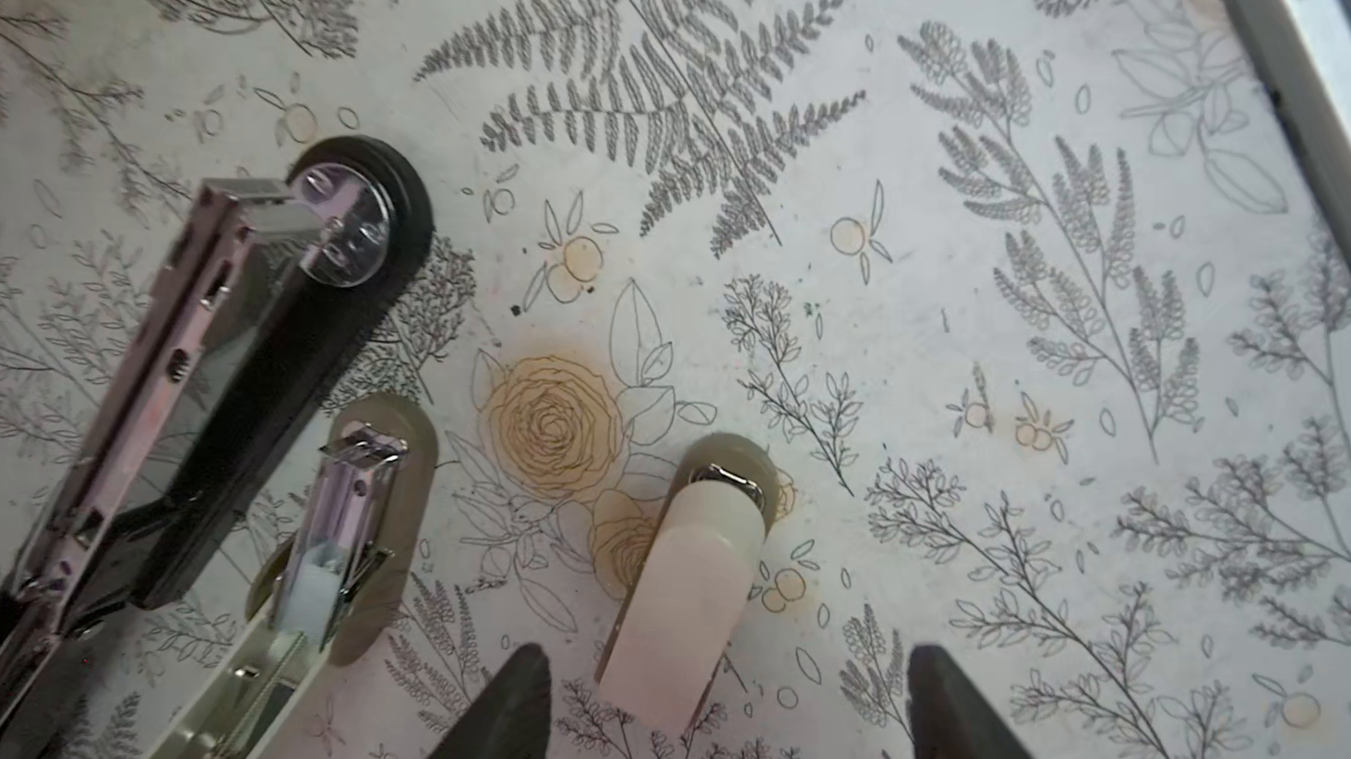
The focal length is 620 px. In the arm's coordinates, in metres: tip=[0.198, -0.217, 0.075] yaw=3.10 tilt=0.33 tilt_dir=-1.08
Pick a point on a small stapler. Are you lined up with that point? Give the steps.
Small stapler: at (679, 586)
Where the gripper would land: (755, 558)
Gap right in the image ≈ -0.016 m
Gap up in the image ≈ -0.005 m
Image right, in the arm's axes = (cos(yaw), sin(yaw)) = (cos(3.10), sin(3.10)) = (-0.999, 0.042)
Image up, in the arm's axes = (-sin(yaw), cos(yaw)) = (-0.042, -0.999)
Move = gap right × image right + gap up × image up = -0.016 × (-0.999, 0.042) + (-0.005) × (-0.042, -0.999) = (0.016, 0.004) m
Goal = tip + move = (0.198, -0.217) + (0.016, 0.004) = (0.214, -0.213) m
Length of the move = √(0.016² + 0.004²) = 0.016 m
Lined up (within 0.02 m)? 0.016 < 0.02, so yes
